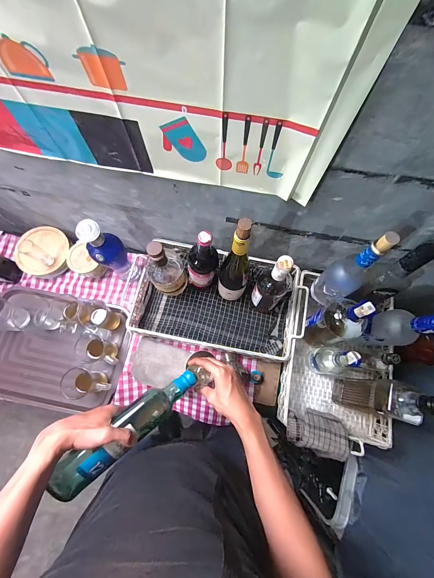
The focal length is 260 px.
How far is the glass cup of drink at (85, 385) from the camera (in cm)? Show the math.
Endpoints: (60, 389), (107, 375)
Actual span ~ 12.4 cm
Apparent span = sqrt((107 - 60)**2 + (389 - 375)**2) = 49 px
Depth = focal length * actual span / apparent span = 260 * 12.4 / 49 = 65.8 cm
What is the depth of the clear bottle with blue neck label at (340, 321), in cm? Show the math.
Endpoints: (305, 327), (376, 312)
Actual span ~ 16.5 cm
Apparent span = sqrt((376 - 305)**2 + (327 - 312)**2) = 73 px
Depth = focal length * actual span / apparent span = 260 * 16.5 / 73 = 58.8 cm
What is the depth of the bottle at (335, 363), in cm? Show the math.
Endpoints: (309, 359), (361, 362)
Actual span ~ 11.6 cm
Apparent span = sqrt((361 - 309)**2 + (362 - 359)**2) = 52 px
Depth = focal length * actual span / apparent span = 260 * 11.6 / 52 = 58.0 cm
